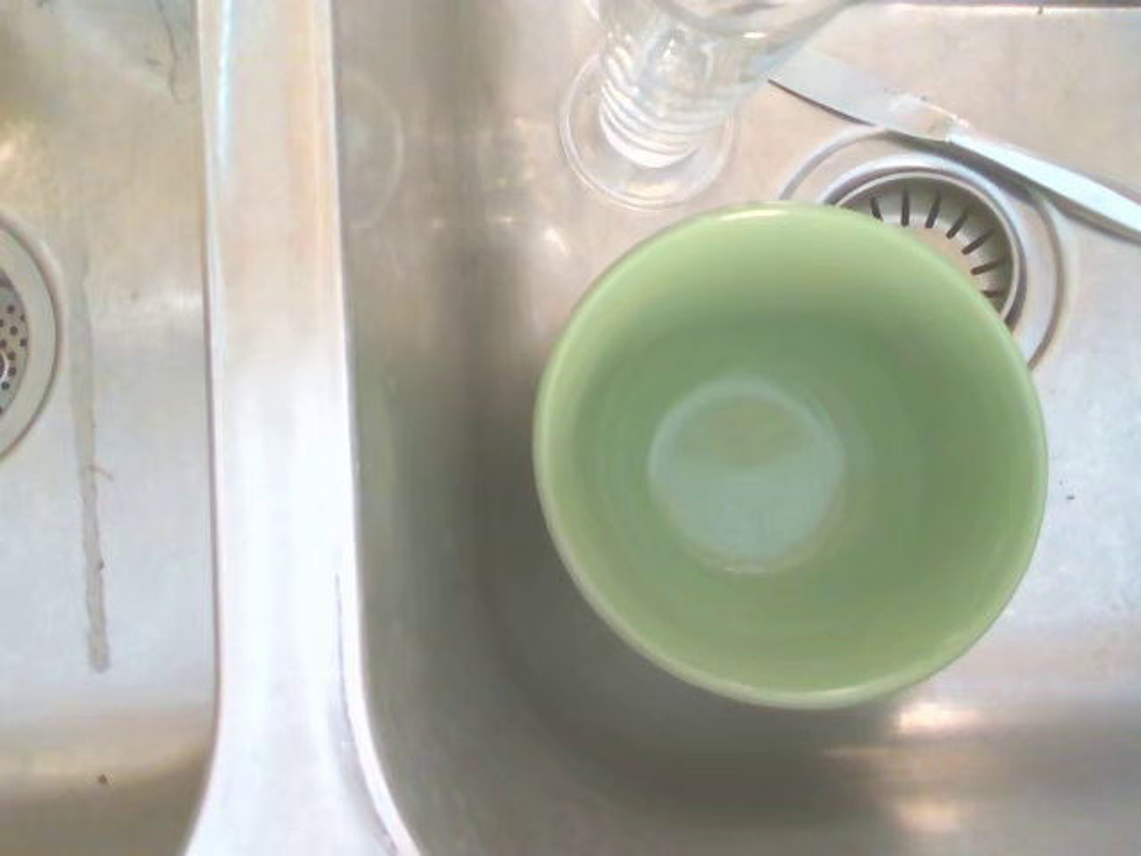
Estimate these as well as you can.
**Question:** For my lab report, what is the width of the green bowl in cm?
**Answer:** About 15.7 centimeters across.

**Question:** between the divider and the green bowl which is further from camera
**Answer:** the green bowl

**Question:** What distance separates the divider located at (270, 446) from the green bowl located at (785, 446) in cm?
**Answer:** Around 23.4 centimeters.

